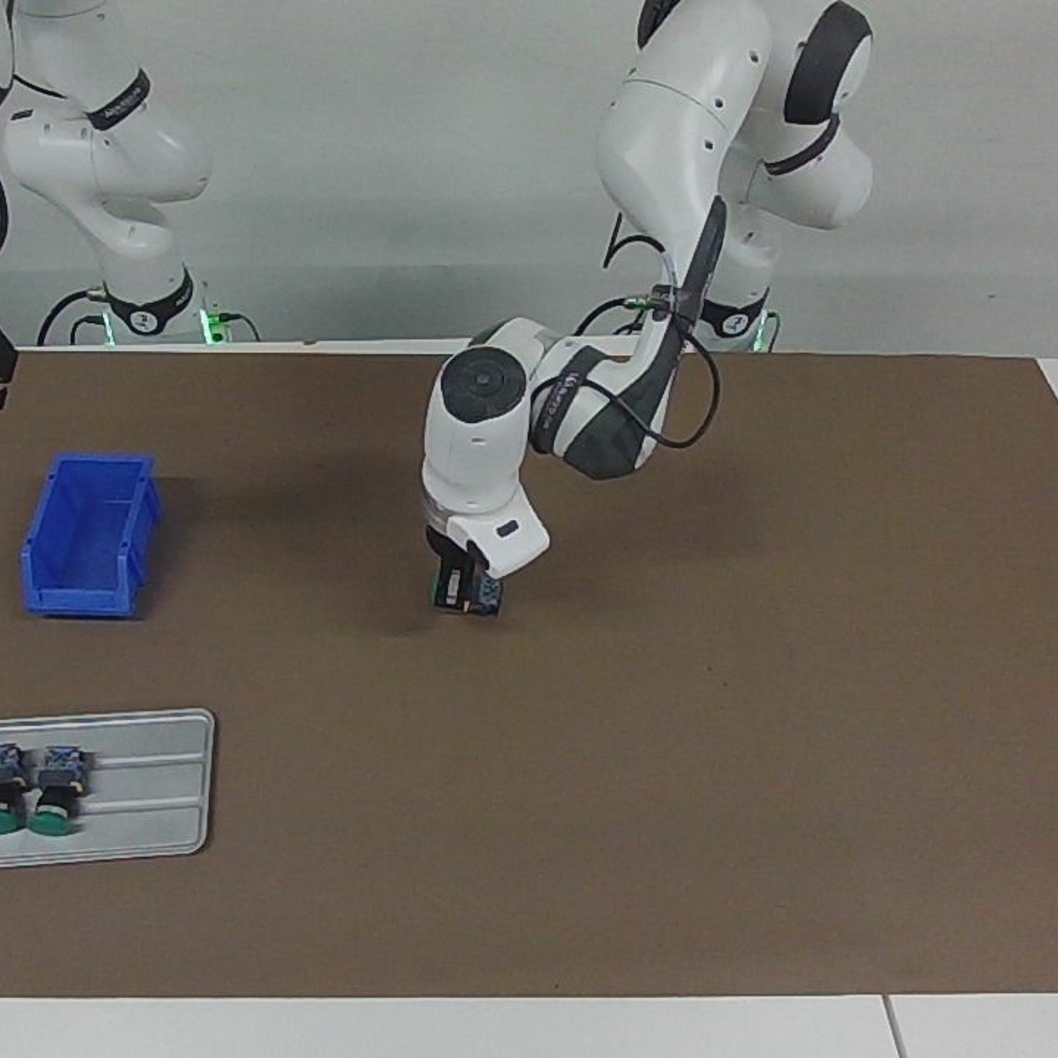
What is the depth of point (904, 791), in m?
0.896
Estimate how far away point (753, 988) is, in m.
0.789
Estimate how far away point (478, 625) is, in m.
0.999
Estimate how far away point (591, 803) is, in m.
0.885
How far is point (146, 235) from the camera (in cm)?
119.7
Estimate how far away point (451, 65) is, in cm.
155.0
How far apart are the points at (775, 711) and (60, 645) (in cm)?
76.1
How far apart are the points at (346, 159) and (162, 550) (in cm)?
97.1
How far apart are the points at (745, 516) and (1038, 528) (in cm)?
35.7
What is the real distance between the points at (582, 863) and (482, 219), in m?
1.333
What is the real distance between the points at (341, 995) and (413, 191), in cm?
143.0
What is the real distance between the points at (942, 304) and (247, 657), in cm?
182.7
